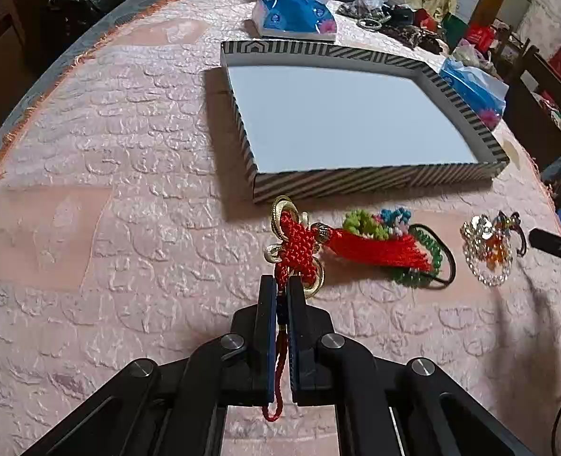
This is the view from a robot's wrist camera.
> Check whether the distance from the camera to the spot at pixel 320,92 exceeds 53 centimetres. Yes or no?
no
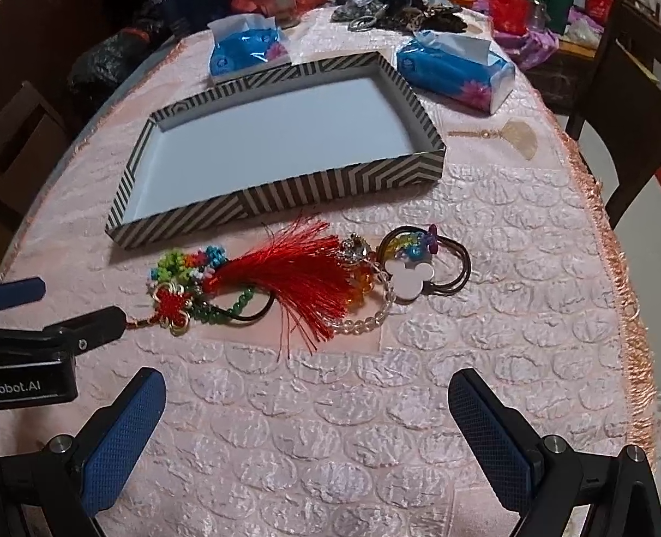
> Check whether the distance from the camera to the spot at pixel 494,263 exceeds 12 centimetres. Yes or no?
yes
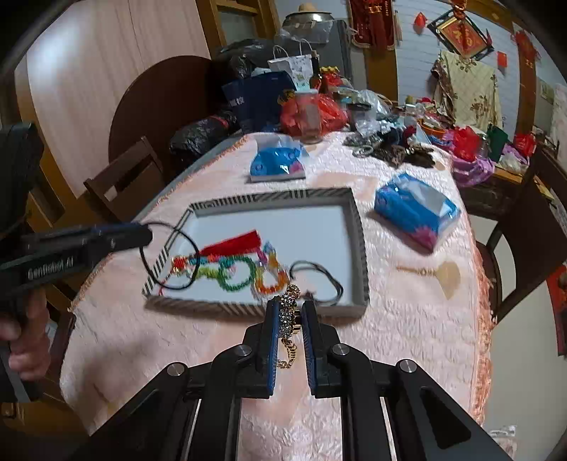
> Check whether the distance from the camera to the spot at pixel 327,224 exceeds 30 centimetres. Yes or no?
yes
